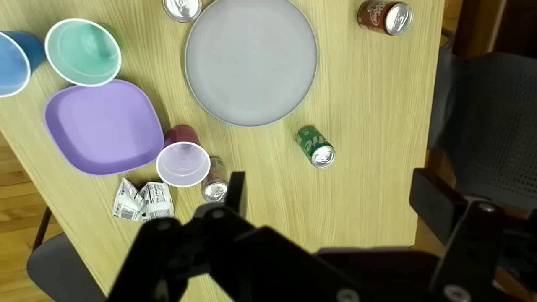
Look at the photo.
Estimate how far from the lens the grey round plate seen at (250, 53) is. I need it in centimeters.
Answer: 60.0 cm
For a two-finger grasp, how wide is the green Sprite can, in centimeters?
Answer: 5.2 cm
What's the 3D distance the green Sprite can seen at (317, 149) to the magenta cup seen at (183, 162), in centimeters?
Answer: 27.2 cm
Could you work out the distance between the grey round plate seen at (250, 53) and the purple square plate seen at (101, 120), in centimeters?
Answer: 31.1 cm
